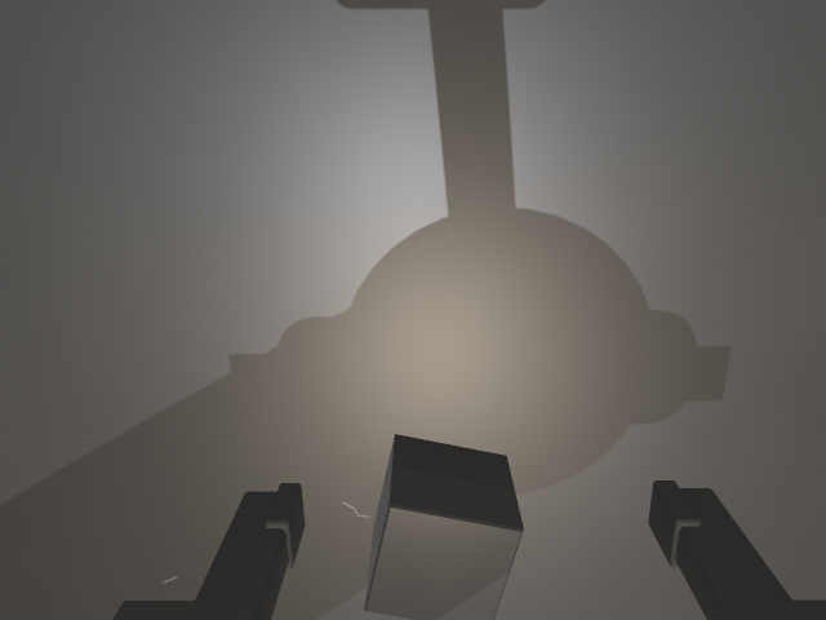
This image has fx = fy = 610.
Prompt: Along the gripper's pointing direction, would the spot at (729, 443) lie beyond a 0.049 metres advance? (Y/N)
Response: Y.

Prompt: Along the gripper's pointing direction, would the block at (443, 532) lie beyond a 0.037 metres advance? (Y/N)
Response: N.

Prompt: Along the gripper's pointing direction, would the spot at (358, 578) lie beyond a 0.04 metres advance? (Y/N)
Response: Y.

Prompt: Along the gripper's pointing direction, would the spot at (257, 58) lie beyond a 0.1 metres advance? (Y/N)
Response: N.

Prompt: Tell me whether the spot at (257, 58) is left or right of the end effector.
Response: Left.

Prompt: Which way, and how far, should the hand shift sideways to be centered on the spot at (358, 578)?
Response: Left 0.038 metres.

